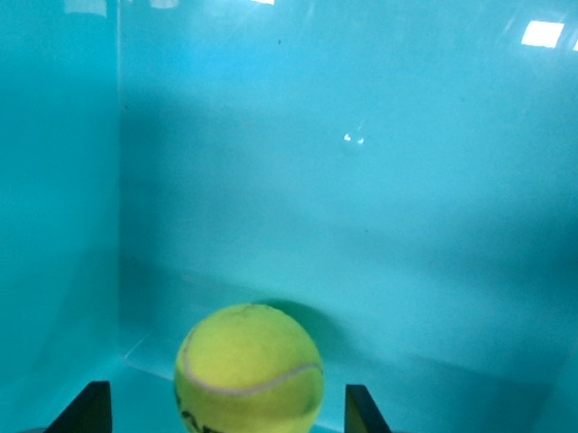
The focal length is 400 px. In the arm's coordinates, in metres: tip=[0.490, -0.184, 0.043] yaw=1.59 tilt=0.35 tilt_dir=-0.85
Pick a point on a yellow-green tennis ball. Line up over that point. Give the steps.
Yellow-green tennis ball: at (249, 372)
Where the gripper would land: (231, 393)
Offset right in the image ≈ 0.009 m
Offset up in the image ≈ 0.013 m
Image right, in the arm's axes = (cos(yaw), sin(yaw)) = (cos(1.59), sin(1.59)) = (-0.019, 1.000)
Image up, in the arm's axes = (-sin(yaw), cos(yaw)) = (-1.000, -0.019)
Move = offset right × image right + offset up × image up = 0.009 × (-0.019, 1.000) + 0.013 × (-1.000, -0.019) = (-0.013, 0.009) m
Target = tip + move = (0.490, -0.184) + (-0.013, 0.009) = (0.477, -0.175) m
Distance to move = √((-0.013)² + 0.009²) = 0.016 m
Already lined up (within 0.02 m)? 0.016 < 0.02, so yes
